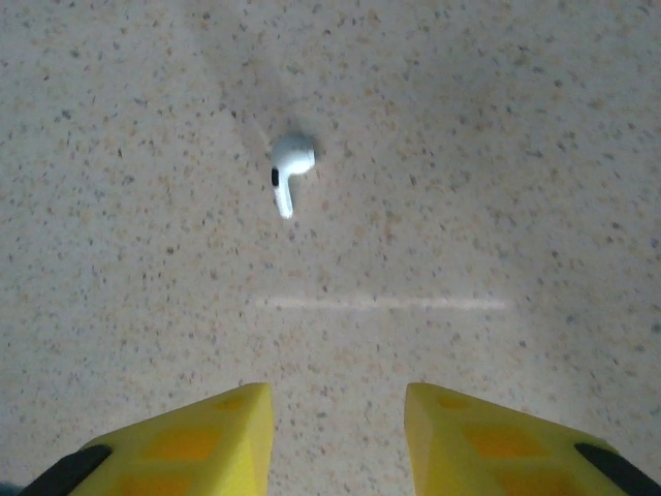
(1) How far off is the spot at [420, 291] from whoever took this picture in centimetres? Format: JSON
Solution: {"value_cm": 17}
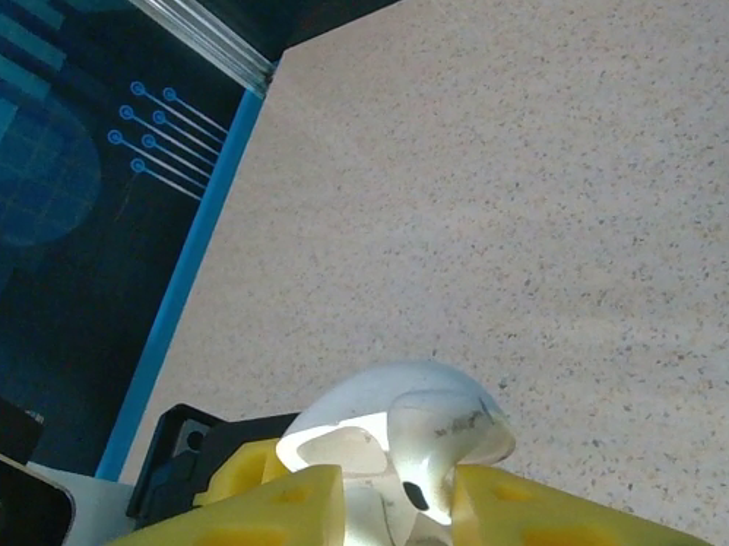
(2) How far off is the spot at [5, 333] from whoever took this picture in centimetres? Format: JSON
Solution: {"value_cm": 65}
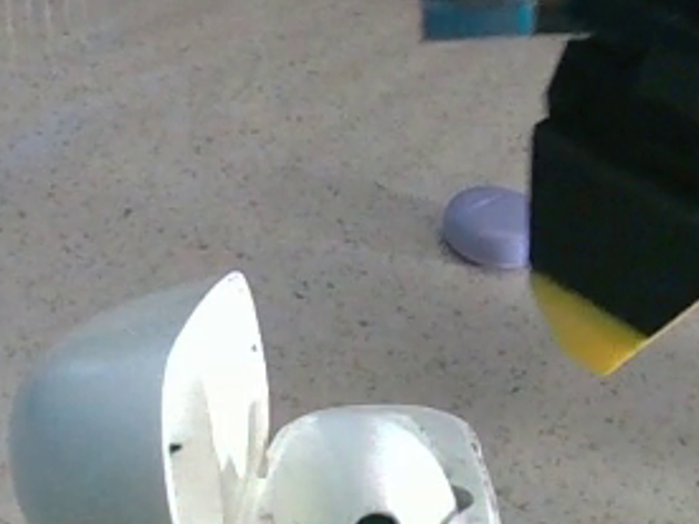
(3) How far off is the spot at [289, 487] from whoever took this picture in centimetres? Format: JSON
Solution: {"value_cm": 8}
